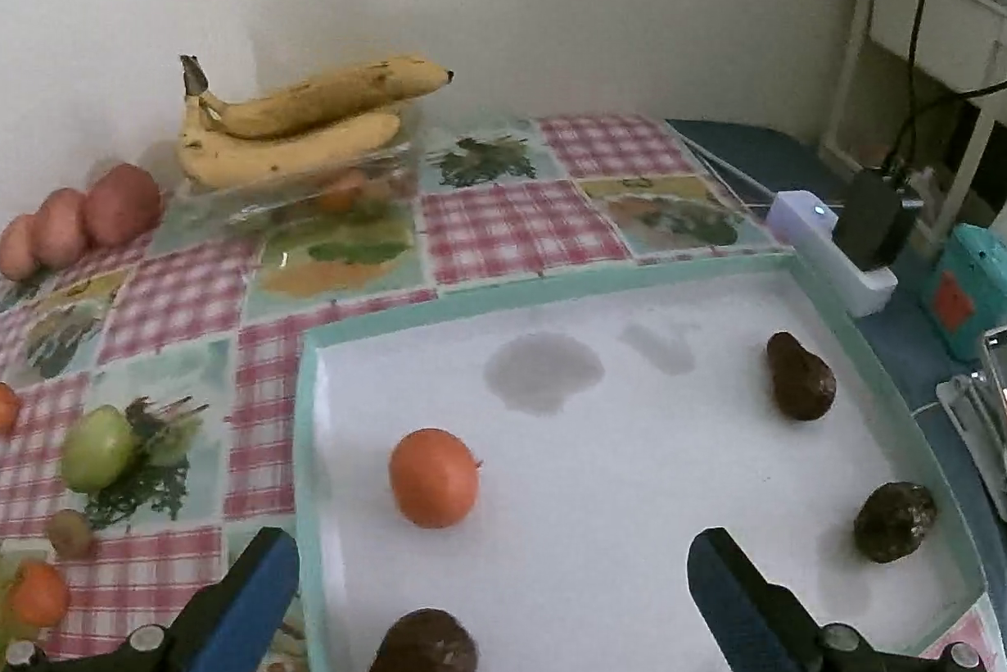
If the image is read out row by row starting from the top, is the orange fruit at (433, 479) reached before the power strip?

no

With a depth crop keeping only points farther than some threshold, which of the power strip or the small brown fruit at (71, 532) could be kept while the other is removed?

the power strip

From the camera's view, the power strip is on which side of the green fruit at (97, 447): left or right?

right

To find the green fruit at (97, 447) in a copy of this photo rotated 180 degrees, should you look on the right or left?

right

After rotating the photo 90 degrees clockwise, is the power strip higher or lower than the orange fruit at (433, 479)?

lower

